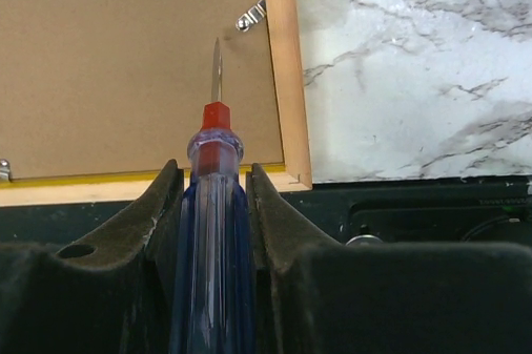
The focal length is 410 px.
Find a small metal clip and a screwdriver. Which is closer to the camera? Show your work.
Small metal clip: pixel (256, 14), depth: about 21.7 cm
Screwdriver: pixel (213, 287), depth: about 10.4 cm
Comparison: 10.4 < 21.7
Closer to the camera: screwdriver
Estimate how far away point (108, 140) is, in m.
0.26
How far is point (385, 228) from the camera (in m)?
0.28
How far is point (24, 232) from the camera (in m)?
0.32
